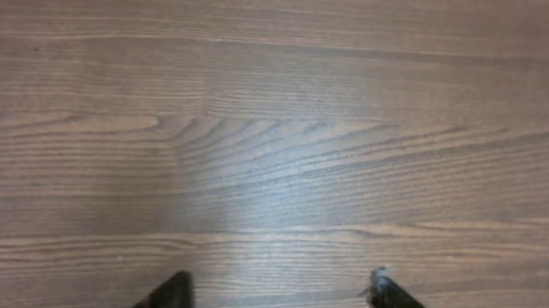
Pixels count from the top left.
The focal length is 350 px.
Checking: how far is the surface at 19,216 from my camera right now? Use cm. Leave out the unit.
34.0
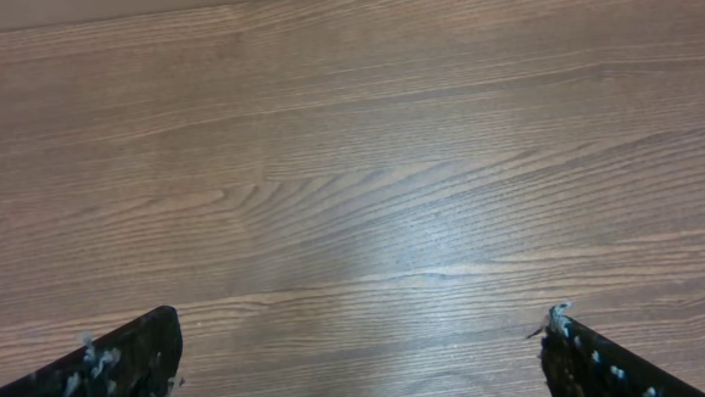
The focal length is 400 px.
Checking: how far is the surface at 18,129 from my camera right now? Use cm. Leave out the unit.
49.7
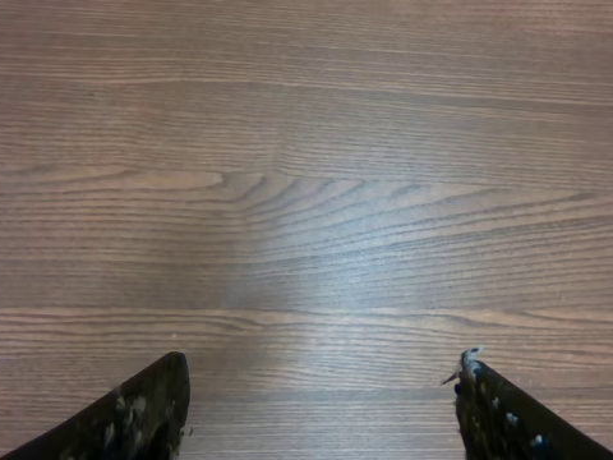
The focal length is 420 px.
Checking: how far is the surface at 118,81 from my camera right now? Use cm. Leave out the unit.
39.0
